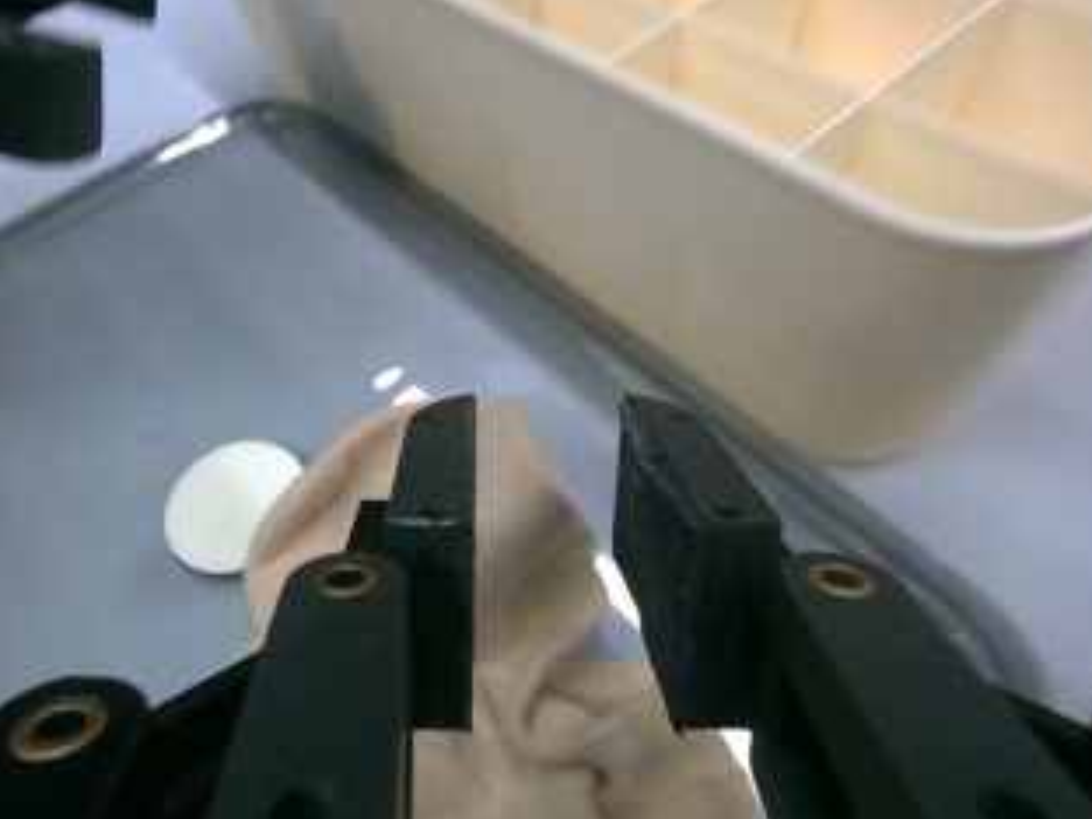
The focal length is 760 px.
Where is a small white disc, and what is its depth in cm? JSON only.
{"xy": [232, 505], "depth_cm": 18.0}
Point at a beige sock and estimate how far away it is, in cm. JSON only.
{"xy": [512, 691], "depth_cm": 12.0}
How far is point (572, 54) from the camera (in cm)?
15.0
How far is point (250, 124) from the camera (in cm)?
28.1
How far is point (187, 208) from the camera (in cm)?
25.6
